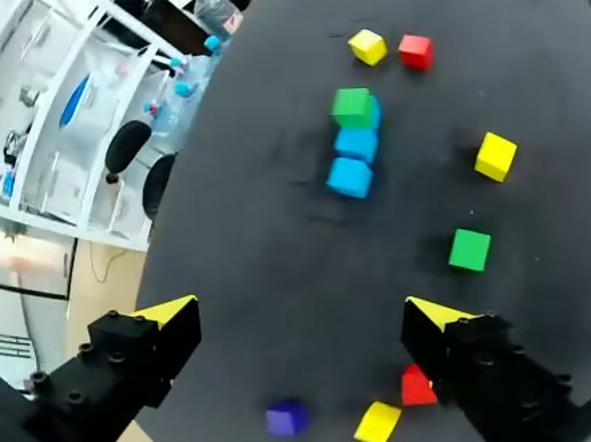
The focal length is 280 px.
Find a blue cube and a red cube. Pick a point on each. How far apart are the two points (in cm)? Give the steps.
Blue cube: at (349, 178), depth ≈ 26.7 cm
Red cube: at (415, 48), depth ≈ 26.9 cm
Offset in the image plane ≈ 17.3 cm
Depth offset = 26.9 - 26.7 = 0.2 cm
Straight-line distance = sqrt(offset in the image plane^2 + depth offset^2) = sqrt(17.3^2 + 0.2^2) = 17.3 cm
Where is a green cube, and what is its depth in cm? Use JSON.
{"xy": [471, 245], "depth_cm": 19.6}
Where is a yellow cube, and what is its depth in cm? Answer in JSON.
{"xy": [495, 155], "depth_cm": 20.2}
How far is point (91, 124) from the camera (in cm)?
106.9
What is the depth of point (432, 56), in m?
0.287
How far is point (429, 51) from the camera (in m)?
0.273
